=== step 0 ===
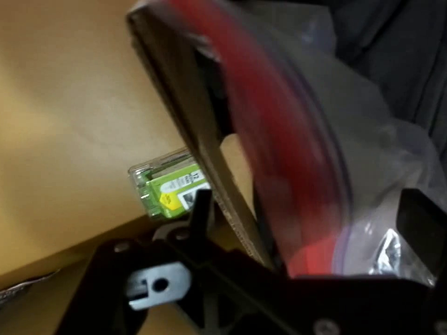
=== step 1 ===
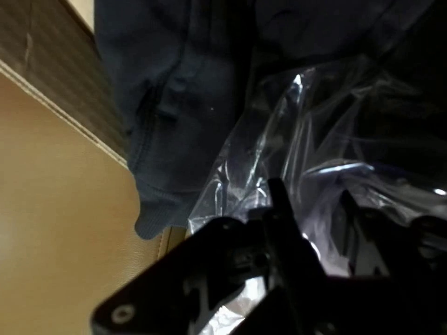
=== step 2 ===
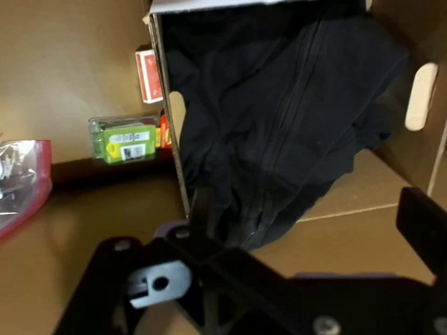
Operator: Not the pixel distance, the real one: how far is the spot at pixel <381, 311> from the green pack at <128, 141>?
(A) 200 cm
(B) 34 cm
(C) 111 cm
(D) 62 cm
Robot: D
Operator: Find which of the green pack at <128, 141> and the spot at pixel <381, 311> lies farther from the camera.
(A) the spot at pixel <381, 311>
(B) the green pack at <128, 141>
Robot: B
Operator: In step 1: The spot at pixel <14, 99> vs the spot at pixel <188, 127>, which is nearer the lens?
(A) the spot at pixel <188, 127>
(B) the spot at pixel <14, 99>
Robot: A
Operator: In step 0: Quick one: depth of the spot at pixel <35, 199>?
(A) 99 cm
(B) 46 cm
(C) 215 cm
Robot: B
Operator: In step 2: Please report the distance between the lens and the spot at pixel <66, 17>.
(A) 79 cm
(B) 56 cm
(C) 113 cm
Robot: B
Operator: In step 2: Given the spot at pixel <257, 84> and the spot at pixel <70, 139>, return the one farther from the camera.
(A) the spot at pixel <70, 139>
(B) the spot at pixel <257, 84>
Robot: A
